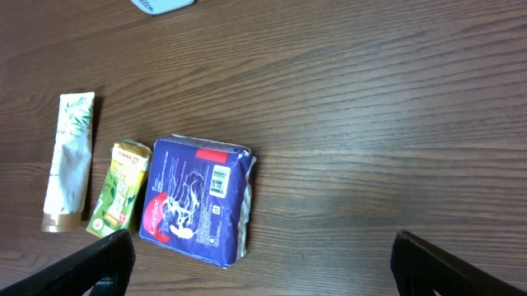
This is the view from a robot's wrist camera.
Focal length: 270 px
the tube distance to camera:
41.1 centimetres.
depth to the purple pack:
29.0 centimetres.
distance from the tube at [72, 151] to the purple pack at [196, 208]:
26.1 centimetres.
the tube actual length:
21.3 centimetres.
